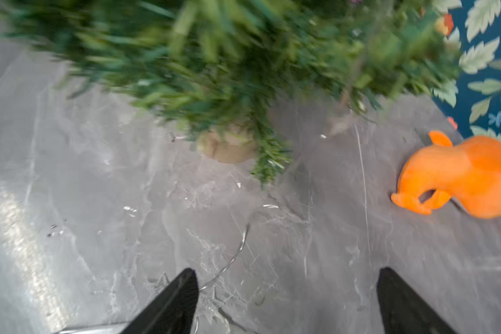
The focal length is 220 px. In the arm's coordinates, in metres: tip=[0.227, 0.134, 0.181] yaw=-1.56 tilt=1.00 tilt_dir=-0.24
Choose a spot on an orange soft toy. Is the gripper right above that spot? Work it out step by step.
Orange soft toy: pixel (475, 171)
Going straight down, the gripper lands at: (224, 279)
Offset right in the image ≈ 0.336 m
Offset up in the image ≈ 0.133 m
Image right, in the arm's axes = (cos(yaw), sin(yaw)) = (cos(-1.56), sin(-1.56)) = (0.011, -1.000)
Image up, in the arm's axes = (-sin(yaw), cos(yaw)) = (1.000, 0.011)
Move = offset right · image right + offset up · image up = 0.336 · (0.011, -1.000) + 0.133 · (1.000, 0.011) = (0.137, -0.335) m
Target = tip + move = (0.227, 0.134) + (0.137, -0.335) = (0.364, -0.201) m
Length of the move = √(0.137² + (-0.335)²) = 0.362 m
Lined up (within 0.02 m)? 0.362 ≥ 0.02, so no
